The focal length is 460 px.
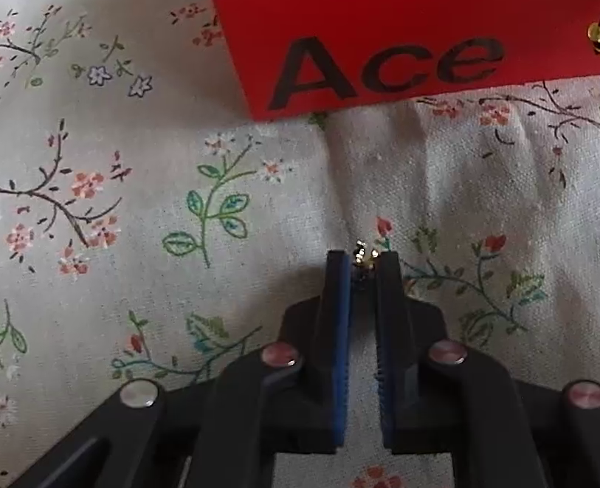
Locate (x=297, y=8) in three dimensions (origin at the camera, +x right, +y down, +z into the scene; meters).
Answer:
(-0.002, -0.053, 0.094)

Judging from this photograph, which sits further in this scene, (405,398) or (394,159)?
(394,159)

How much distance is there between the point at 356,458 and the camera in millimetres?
108

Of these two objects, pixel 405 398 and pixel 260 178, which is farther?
pixel 260 178

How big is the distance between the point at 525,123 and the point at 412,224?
1.84 inches

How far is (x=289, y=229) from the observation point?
12.9 centimetres

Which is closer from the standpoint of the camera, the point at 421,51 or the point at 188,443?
the point at 188,443

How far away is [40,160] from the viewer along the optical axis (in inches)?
5.43

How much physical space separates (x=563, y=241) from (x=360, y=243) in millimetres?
57

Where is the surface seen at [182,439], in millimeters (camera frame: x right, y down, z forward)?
(-21, 35, 74)

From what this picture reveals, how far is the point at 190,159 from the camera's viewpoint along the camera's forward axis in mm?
137

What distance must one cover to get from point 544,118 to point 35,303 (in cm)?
16.8

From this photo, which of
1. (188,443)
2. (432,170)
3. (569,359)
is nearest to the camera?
(188,443)

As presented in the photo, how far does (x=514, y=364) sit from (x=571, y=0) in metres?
0.10

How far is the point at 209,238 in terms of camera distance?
0.423 feet

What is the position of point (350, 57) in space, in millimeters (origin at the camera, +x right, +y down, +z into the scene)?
(13, -49, 113)

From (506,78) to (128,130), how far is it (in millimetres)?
126

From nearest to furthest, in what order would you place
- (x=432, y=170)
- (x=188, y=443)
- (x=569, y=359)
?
(x=188, y=443) → (x=569, y=359) → (x=432, y=170)

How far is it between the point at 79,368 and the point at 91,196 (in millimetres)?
53

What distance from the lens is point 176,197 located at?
0.436 feet

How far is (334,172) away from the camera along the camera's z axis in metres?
0.13

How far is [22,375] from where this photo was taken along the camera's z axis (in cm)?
12.0

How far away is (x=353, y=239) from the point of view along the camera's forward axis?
127 mm
